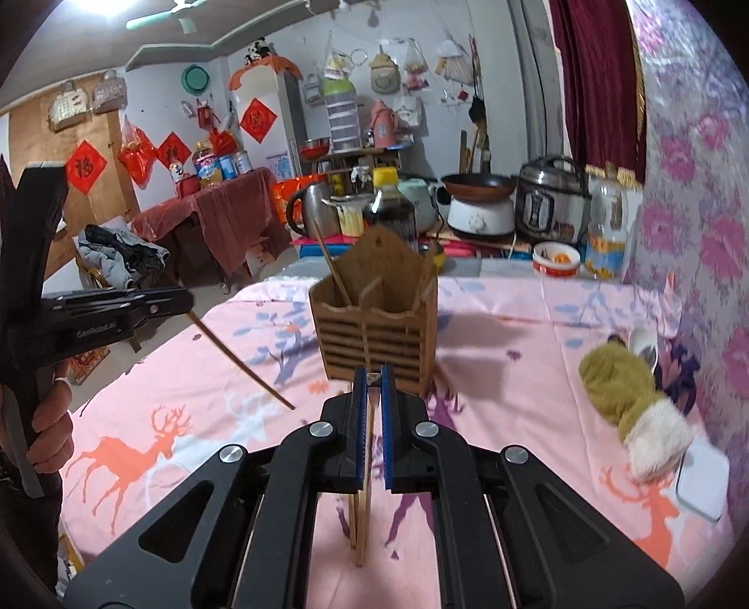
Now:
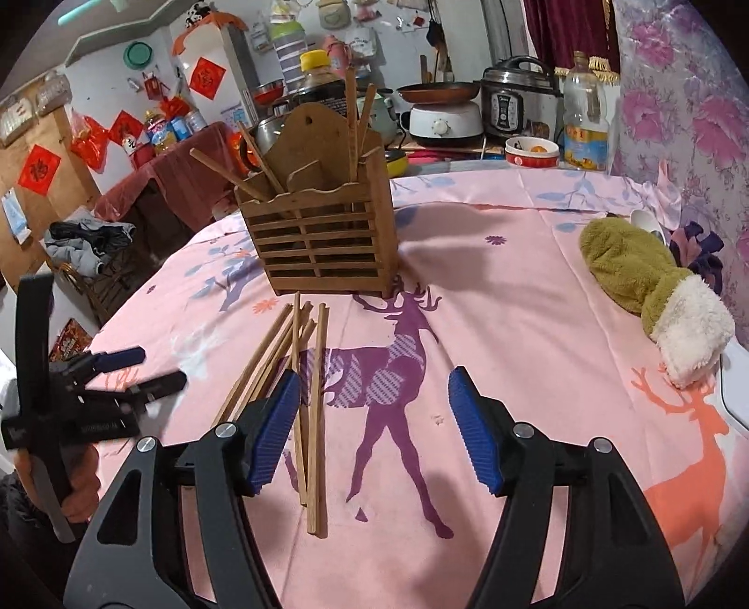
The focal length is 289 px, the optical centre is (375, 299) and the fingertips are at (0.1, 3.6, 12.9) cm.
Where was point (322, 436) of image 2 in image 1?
[369, 501]
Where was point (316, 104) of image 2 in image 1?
[386, 229]
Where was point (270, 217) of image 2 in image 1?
[337, 321]
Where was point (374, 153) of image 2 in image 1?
[432, 287]
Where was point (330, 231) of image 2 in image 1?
[387, 343]
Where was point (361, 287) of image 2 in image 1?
[403, 387]
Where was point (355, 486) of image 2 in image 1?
[391, 535]
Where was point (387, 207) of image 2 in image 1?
[433, 328]
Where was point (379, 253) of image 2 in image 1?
[423, 366]
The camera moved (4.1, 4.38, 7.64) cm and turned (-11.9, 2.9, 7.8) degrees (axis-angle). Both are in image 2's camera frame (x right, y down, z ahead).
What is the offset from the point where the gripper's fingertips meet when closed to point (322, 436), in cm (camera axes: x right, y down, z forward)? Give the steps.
In image 1: (369, 501)
Lens distortion: too large to triangulate
Depth by eye ~ 18.2 cm
Right of the camera ~ -3.6 cm
Down from the camera ~ 9.5 cm
Offset = (right, down, depth) - fingertips = (-3.6, 9.5, 18.2) - (0.1, 3.6, 12.9) = (-3.7, 5.9, 5.3) cm
Would the fingertips close on that exact spot? no
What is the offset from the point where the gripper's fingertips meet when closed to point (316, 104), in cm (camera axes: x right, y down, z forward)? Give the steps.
In image 1: (386, 229)
Lens distortion: too large to triangulate
Depth by eye ~ 23.6 cm
Right of the camera ~ -5.9 cm
Down from the camera ~ -19.5 cm
Offset = (right, down, depth) - fingertips = (-5.9, -19.5, 23.6) - (0.1, 3.6, 12.9) = (-6.0, -23.1, 10.7) cm
Would the fingertips close on that exact spot? no
